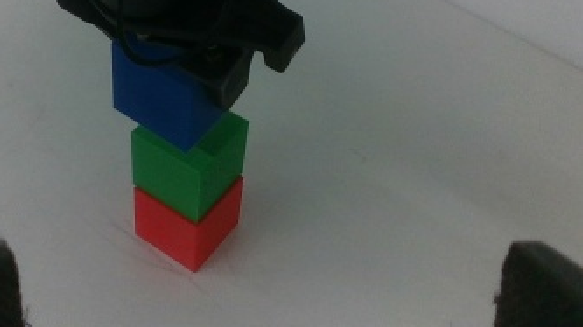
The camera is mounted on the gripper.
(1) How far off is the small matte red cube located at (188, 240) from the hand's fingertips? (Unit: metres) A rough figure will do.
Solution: 0.38 m
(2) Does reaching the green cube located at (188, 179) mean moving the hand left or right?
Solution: left
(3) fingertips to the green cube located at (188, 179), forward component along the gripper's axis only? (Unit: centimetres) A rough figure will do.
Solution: 31 cm
